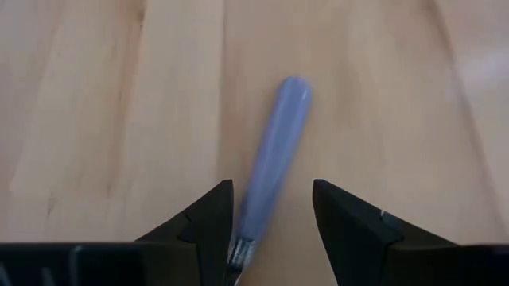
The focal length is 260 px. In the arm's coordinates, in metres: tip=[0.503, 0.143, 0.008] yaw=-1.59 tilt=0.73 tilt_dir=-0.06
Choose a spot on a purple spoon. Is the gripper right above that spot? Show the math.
Purple spoon: pixel (270, 151)
Where the gripper would land: (276, 191)
Gap right in the image ≈ -0.002 m
Gap up in the image ≈ 0.019 m
Image right, in the arm's axes = (cos(yaw), sin(yaw)) = (cos(-1.59), sin(-1.59)) = (-0.019, -1.000)
Image up, in the arm's axes = (-sin(yaw), cos(yaw)) = (1.000, -0.019)
Move = gap right × image right + gap up × image up = -0.002 × (-0.019, -1.000) + 0.019 × (1.000, -0.019) = (0.019, 0.002) m
New position = tip + move = (0.503, 0.143) + (0.019, 0.002) = (0.522, 0.145) m
Distance to move = √(0.019² + 0.002²) = 0.019 m
Lined up (within 0.02 m)? 0.019 < 0.02, so yes
